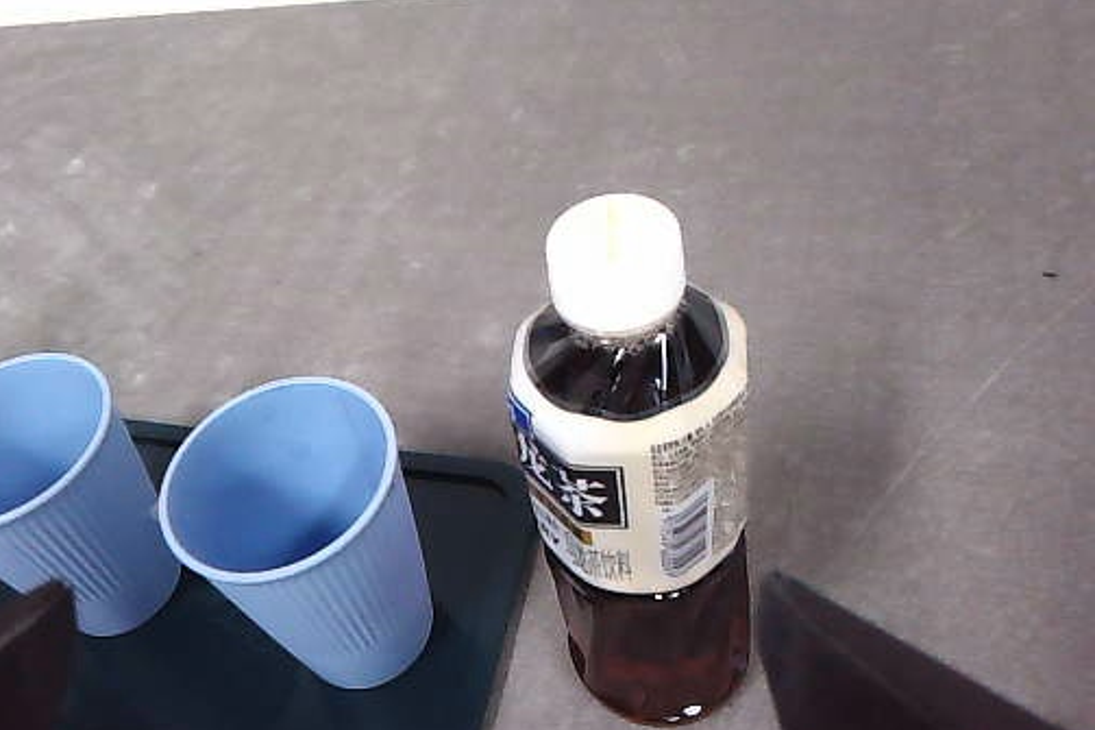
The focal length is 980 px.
### Does the dark tea bottle fit in 10 centimeters of space side to side? Write 1 for yes and 0 for no.
1

### Figure out whether the blue cup seen at [22, 467] or the dark tea bottle is nearer the camera.
dark tea bottle

